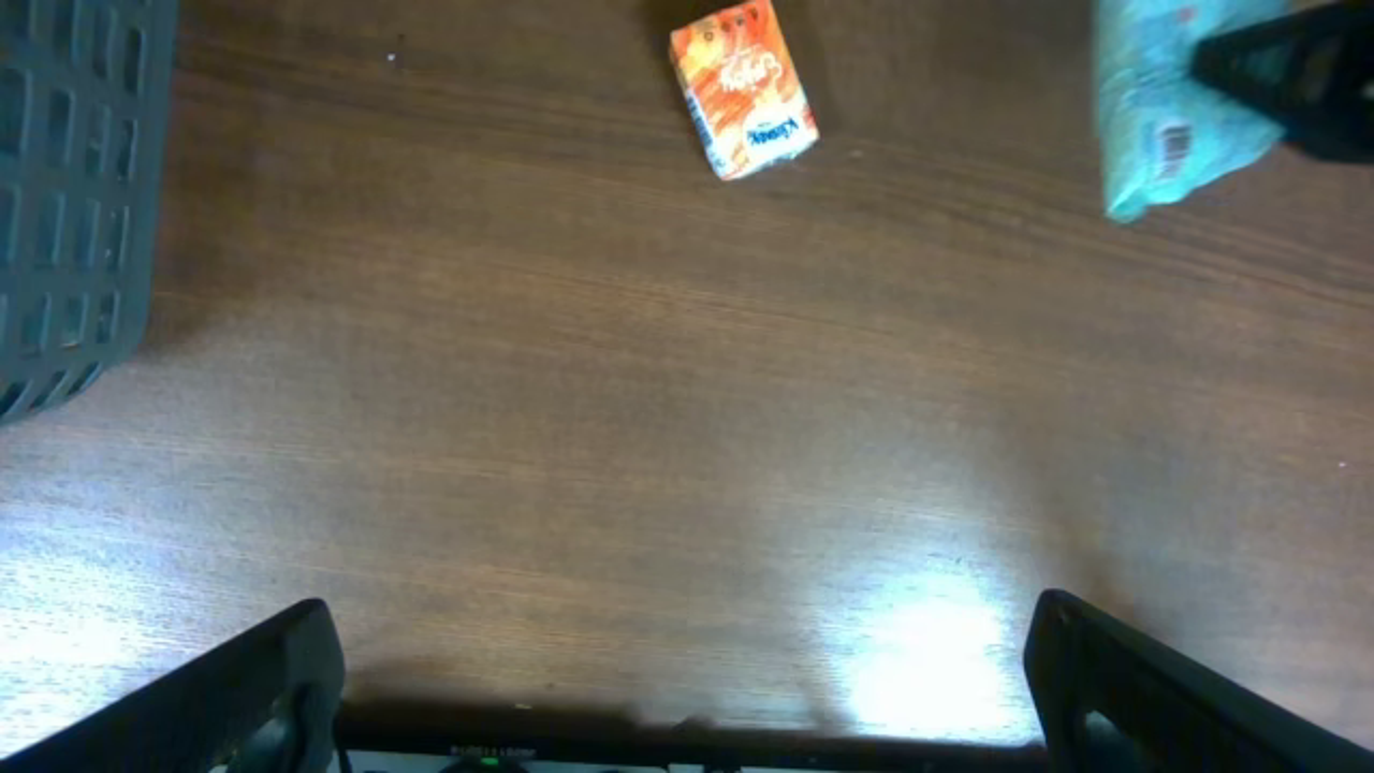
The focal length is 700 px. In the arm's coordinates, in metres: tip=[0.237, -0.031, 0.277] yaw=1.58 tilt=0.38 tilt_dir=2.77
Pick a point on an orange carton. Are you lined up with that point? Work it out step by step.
Orange carton: pixel (733, 61)
Going straight down, the gripper lands at: (608, 395)
Offset right in the image ≈ 0.060 m
Offset up in the image ≈ 0.168 m
Image right, in the arm's axes = (cos(yaw), sin(yaw)) = (cos(1.58), sin(1.58)) = (-0.009, 1.000)
Image up, in the arm's axes = (-sin(yaw), cos(yaw)) = (-1.000, -0.009)
Move = offset right × image right + offset up × image up = 0.060 × (-0.009, 1.000) + 0.168 × (-1.000, -0.009) = (-0.169, 0.058) m
Target = tip + move = (0.237, -0.031) + (-0.169, 0.058) = (0.068, 0.027) m
Distance to move = √((-0.169)² + 0.058²) = 0.179 m
Lined up (within 0.02 m)? 0.179 ≥ 0.02, so no
